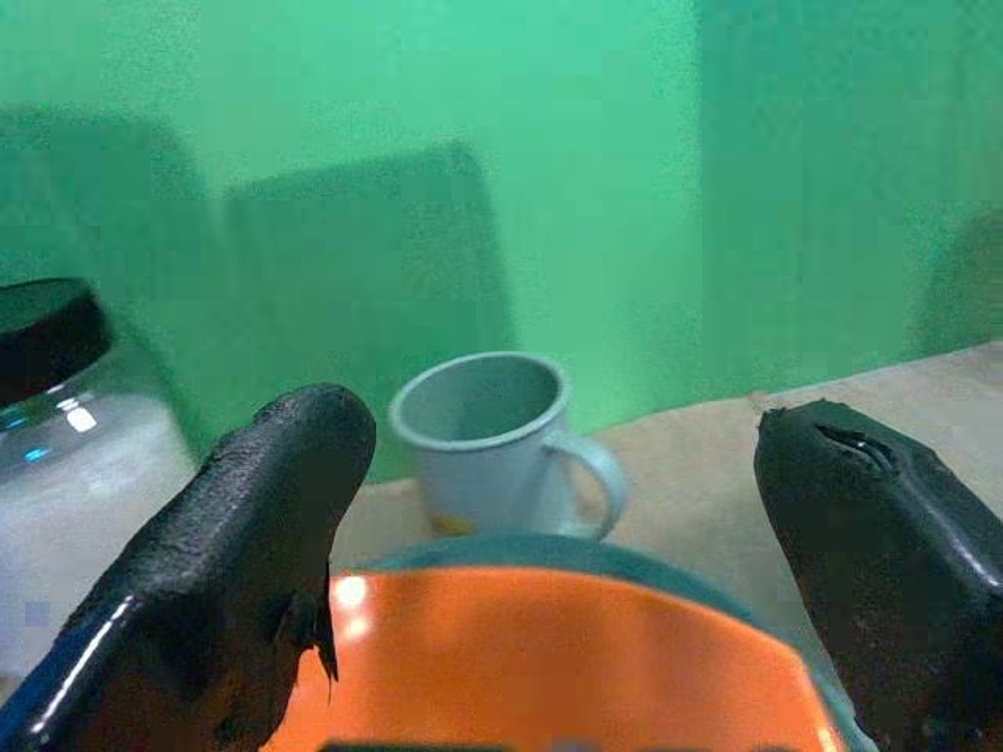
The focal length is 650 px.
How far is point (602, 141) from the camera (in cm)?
31.8
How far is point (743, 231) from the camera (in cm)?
35.1
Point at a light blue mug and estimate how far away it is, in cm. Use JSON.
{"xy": [475, 481], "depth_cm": 26.6}
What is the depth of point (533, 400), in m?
0.320
